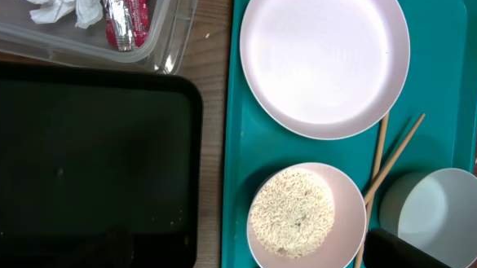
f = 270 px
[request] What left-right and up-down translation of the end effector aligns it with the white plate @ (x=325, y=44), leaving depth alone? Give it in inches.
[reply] 3.3 inches right, 1.7 inches up
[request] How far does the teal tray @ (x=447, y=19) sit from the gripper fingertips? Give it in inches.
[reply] approx. 14.7 inches
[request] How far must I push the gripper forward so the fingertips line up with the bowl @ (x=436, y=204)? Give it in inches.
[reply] approx. 7.4 inches
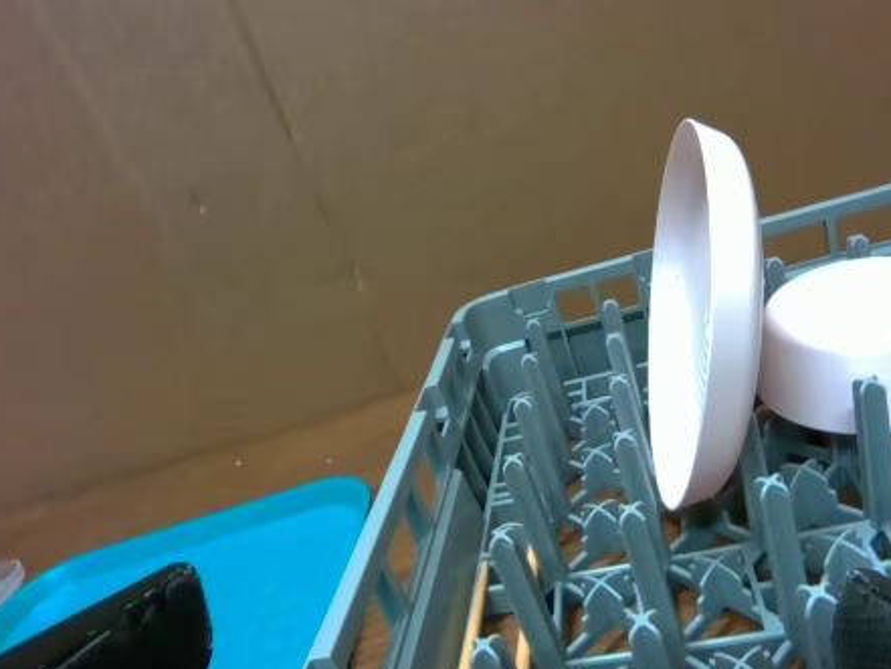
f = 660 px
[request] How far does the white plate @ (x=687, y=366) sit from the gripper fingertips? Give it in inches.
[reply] approx. 11.8 inches
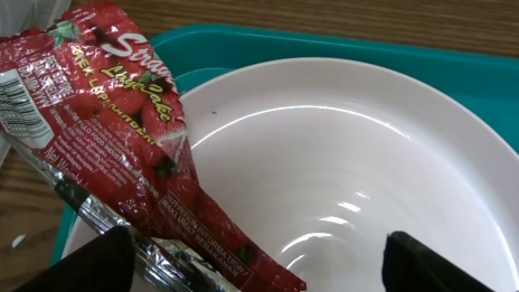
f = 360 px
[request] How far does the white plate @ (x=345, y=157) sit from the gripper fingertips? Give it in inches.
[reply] approx. 2.9 inches
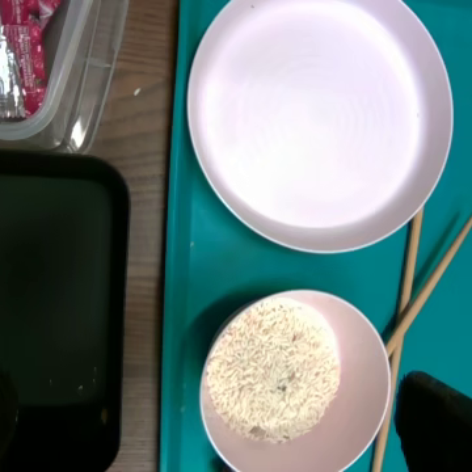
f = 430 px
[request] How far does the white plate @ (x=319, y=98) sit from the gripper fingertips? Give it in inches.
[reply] approx. 9.8 inches
